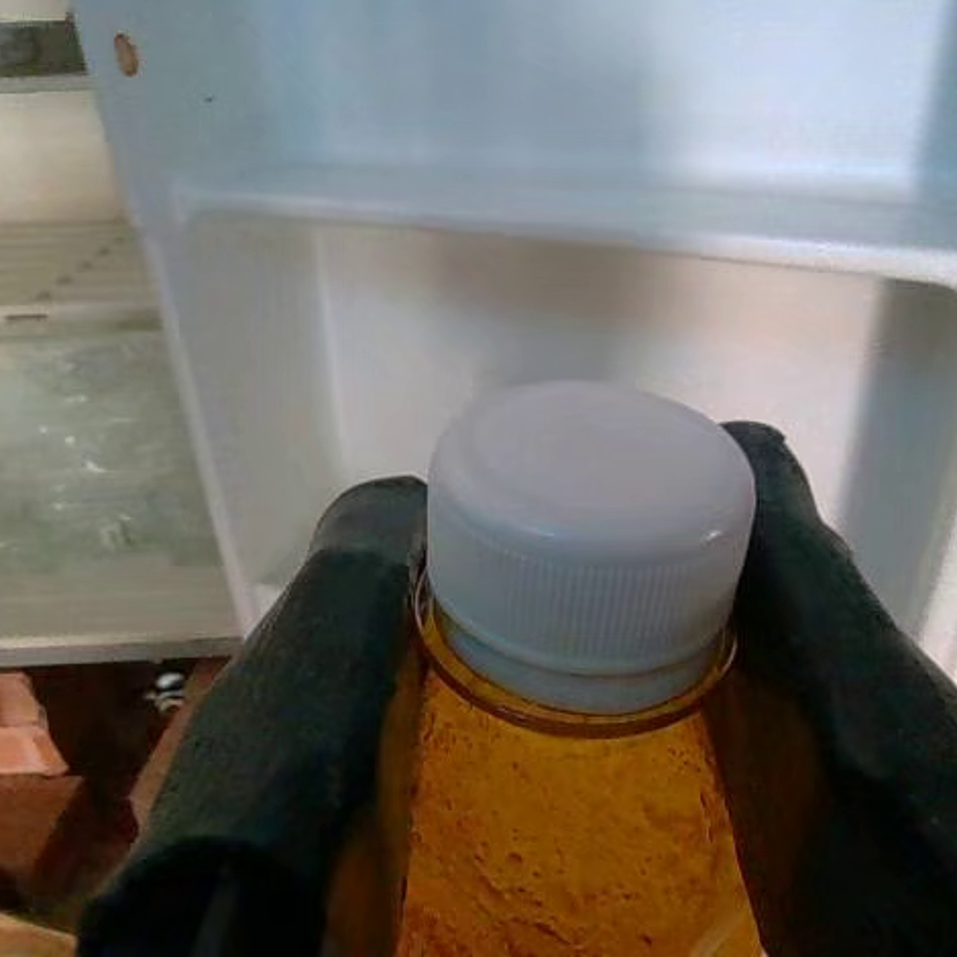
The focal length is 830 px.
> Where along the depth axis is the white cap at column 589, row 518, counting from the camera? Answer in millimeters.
Roughly 63mm.
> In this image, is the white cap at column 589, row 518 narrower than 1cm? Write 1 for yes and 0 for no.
0
